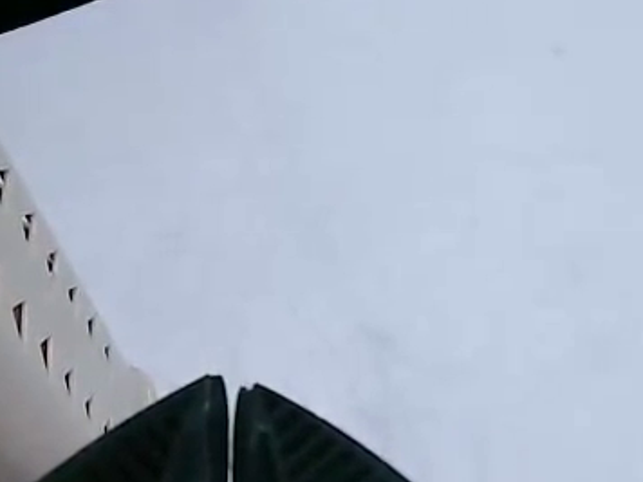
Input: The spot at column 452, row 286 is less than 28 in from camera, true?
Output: Yep.
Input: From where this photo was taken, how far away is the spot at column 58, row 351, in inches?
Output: 7.9 in.
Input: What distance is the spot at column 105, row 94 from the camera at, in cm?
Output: 38.3 cm.
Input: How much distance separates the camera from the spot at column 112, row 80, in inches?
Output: 15.3 in.
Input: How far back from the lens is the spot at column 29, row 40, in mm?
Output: 415 mm.
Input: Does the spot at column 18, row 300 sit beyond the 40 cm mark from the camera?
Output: Nope.
